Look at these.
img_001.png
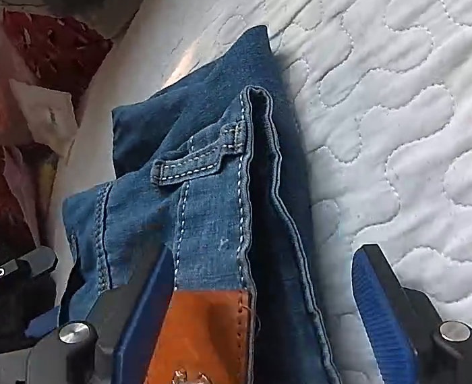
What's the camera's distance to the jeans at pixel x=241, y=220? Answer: 13.6 centimeters
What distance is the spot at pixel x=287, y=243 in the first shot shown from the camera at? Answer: 14.0 centimeters
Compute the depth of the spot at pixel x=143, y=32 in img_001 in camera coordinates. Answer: 39.6 centimeters
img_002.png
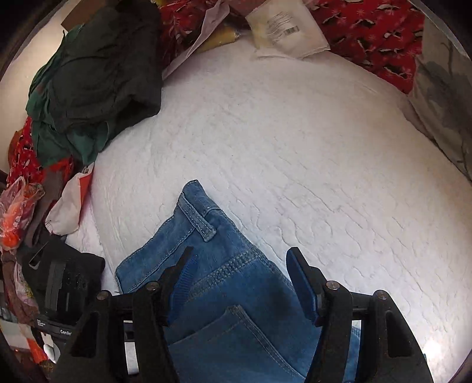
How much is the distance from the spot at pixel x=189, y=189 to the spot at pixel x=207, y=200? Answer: 2.5 centimeters
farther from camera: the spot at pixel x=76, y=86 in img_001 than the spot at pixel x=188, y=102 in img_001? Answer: yes
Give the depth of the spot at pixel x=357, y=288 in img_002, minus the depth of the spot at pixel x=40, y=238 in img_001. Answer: -72.4 centimeters
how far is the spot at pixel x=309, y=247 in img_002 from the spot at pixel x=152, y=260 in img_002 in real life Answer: 15.9 centimeters
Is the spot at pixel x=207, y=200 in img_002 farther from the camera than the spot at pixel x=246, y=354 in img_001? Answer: yes
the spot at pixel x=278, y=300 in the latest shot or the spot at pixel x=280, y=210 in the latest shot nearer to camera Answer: the spot at pixel x=278, y=300 in the latest shot
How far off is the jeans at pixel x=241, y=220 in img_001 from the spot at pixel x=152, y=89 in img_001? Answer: 21.0 centimeters
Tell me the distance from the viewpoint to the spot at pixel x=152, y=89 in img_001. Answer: 31.3 centimeters
